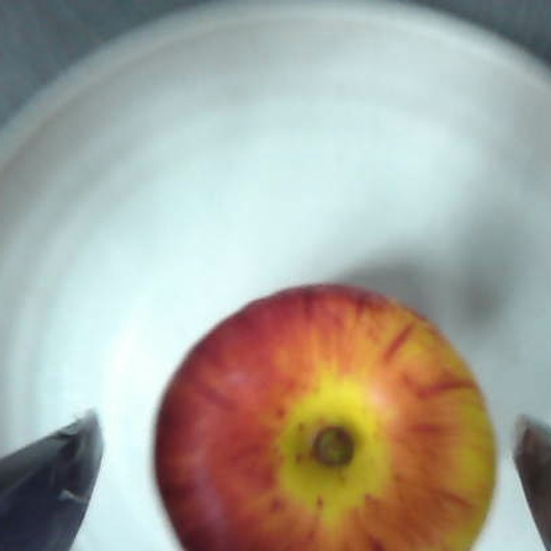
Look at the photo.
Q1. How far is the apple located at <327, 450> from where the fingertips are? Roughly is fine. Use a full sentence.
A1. The Euclidean distance from the gripper fingertips to the apple located at <327, 450> is 3 centimeters.

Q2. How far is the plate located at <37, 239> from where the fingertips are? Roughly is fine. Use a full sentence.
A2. The Euclidean distance from the gripper fingertips to the plate located at <37, 239> is 9 centimeters.

